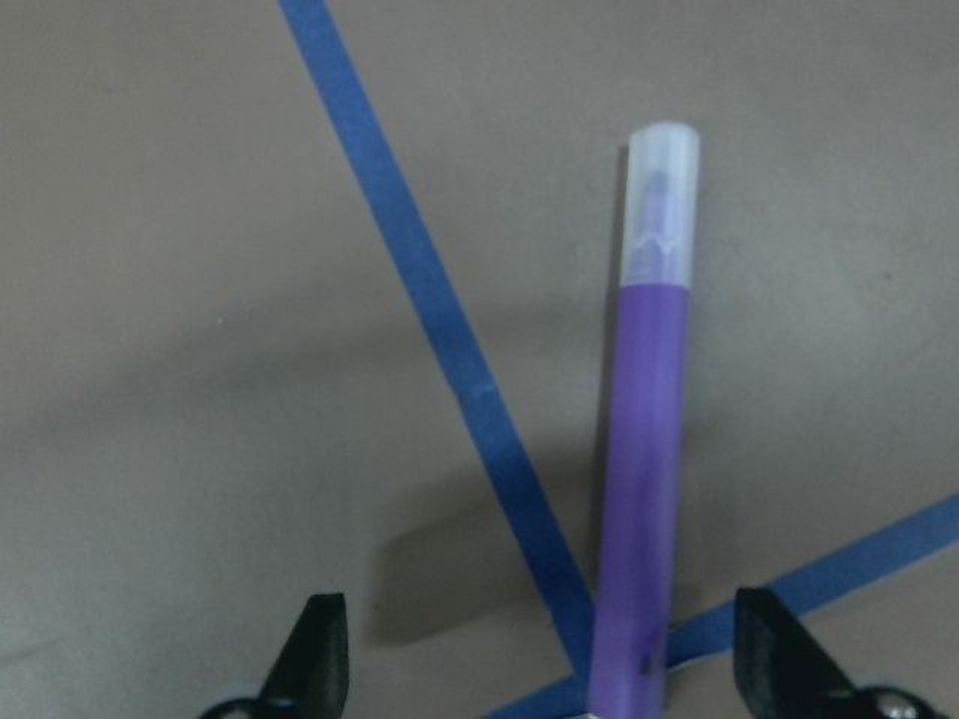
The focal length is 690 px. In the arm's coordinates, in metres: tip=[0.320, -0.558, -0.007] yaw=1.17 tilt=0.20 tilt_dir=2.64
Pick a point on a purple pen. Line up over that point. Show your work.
Purple pen: at (627, 677)
Where the gripper would land: (537, 611)
Error right in the picture ~ 0.016 m
Error up in the picture ~ -0.010 m
Picture right, in the arm's axes = (cos(yaw), sin(yaw)) = (cos(1.17), sin(1.17)) = (0.390, 0.921)
Picture up, in the arm's axes = (-sin(yaw), cos(yaw)) = (-0.921, 0.390)
Move = error right * picture right + error up * picture up = 0.016 * (0.390, 0.921) + (-0.010) * (-0.921, 0.390) = (0.015, 0.011) m
Target = tip + move = (0.320, -0.558) + (0.015, 0.011) = (0.335, -0.547) m
Distance to move = sqrt(0.015**2 + 0.011**2) = 0.019 m
Already lined up (within 0.02 m)? 0.019 < 0.02, so yes
